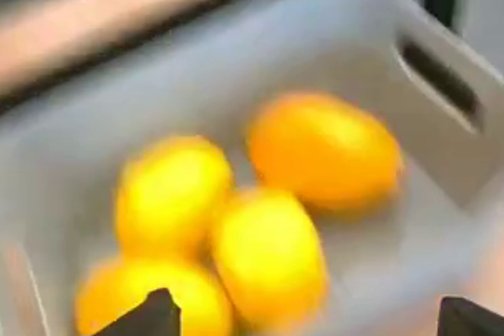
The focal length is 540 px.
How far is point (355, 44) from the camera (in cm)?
26.4
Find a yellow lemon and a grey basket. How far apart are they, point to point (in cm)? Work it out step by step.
Yellow lemon: at (175, 182), depth ≈ 23.8 cm
Grey basket: at (316, 35), depth ≈ 26.5 cm
Offset in the image plane ≈ 9.9 cm
Depth offset = 26.5 − 23.8 = 2.7 cm
Straight-line distance = √(offset in the image plane² + depth offset²) = √(9.9² + 2.7²) = 10.3 cm
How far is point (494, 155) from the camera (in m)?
0.209
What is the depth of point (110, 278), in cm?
19.5
